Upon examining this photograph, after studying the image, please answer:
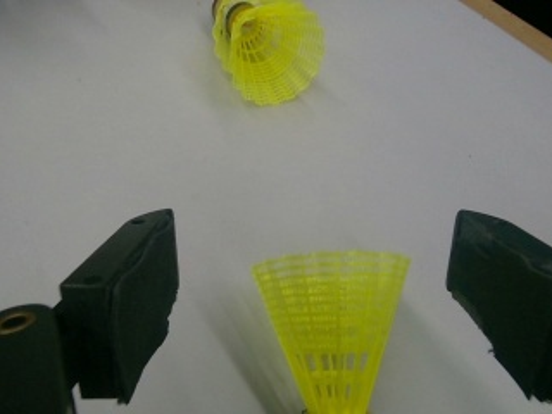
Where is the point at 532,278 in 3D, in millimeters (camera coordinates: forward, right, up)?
(69, 48, -13)

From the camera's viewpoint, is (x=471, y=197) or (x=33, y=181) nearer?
(x=33, y=181)

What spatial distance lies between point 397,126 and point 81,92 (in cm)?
21.0

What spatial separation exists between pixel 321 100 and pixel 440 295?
152 mm

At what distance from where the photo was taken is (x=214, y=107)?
0.808 feet

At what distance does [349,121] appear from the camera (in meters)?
0.259

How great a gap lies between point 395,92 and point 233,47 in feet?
0.418

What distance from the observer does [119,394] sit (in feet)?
0.219

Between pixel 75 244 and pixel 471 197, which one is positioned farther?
pixel 471 197

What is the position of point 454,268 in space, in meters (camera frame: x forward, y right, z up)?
(0.092, 0.044, -0.015)

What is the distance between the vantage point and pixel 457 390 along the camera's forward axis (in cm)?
16.8

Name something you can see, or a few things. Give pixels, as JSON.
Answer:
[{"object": "shuttlecock", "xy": [333, 328]}]

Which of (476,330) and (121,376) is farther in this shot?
(476,330)

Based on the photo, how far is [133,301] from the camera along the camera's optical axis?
2.79 inches

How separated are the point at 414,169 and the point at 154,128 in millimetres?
166

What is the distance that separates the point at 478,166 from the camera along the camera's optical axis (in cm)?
25.3

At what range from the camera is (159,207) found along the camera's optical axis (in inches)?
7.81

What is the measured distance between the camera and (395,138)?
10.09 inches
